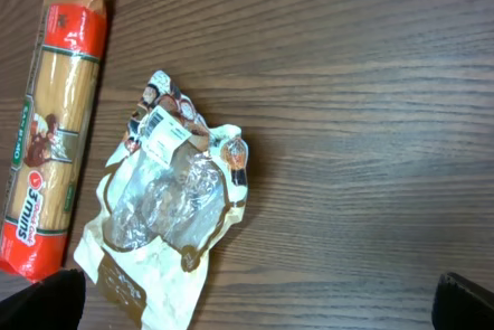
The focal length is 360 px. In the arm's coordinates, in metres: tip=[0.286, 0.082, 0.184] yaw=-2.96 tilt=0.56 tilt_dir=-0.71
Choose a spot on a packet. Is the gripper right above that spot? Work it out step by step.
Packet: at (171, 191)
Spot straight below the gripper: (350, 205)
Offset right in the image ≈ -0.141 m
Offset up in the image ≈ 0.008 m
Image right, in the arm's axes = (cos(yaw), sin(yaw)) = (cos(-2.96), sin(-2.96)) = (-0.984, -0.181)
Image up, in the arm's axes = (-sin(yaw), cos(yaw)) = (0.181, -0.984)
Move = offset right × image right + offset up × image up = -0.141 × (-0.984, -0.181) + 0.008 × (0.181, -0.984) = (0.140, 0.018) m
New position = tip + move = (0.286, 0.082) + (0.140, 0.018) = (0.426, 0.100) m
Length of the move = √(0.140² + 0.018²) = 0.141 m
Lined up (within 0.02 m)? 0.141 ≥ 0.02, so no
